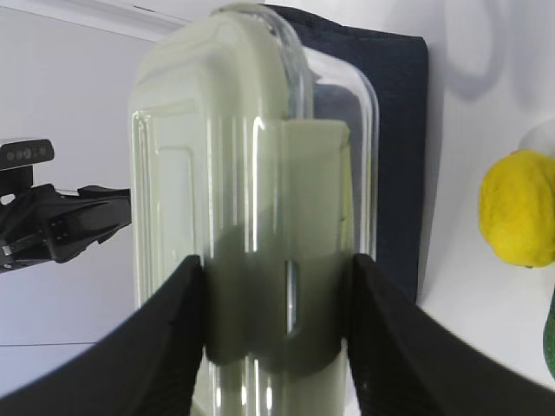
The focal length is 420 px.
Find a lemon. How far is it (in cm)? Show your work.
Position in the image: (519, 209)
Edges: (516, 151), (516, 264)
Apparent size = 264 − 151 = 113 px
Physical size ≈ 6.6 cm
Depth = focal length × physical size ÷ apparent size = 420 × 6.6 ÷ 113 = 24.5 cm
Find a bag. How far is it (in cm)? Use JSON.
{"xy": [399, 130], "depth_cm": 32.8}
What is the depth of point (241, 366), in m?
0.106
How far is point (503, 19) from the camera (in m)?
0.307
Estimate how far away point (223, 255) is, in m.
0.104
